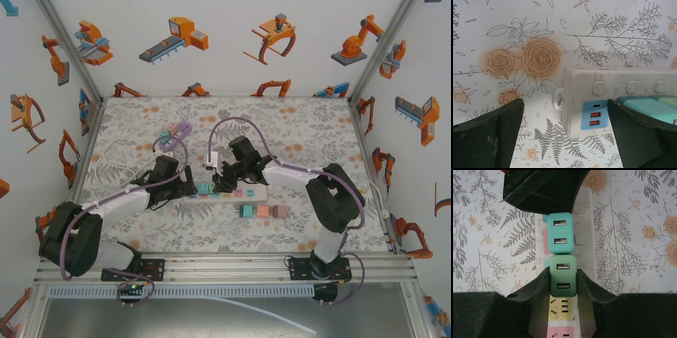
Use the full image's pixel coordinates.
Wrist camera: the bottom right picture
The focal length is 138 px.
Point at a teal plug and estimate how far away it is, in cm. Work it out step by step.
Location: (559, 233)
Endpoints: (559, 212), (561, 254)
Span in the image = √((561 - 559)² + (254 - 212)²) = 42 px
Actual span ≈ 4.1 cm
Distance = focal length × actual span / span in the image = 138 × 4.1 / 42 = 13.5 cm
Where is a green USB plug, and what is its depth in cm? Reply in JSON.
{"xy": [563, 276], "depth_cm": 12.7}
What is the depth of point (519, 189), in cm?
10.1
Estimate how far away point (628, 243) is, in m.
0.205
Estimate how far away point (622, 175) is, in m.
0.213
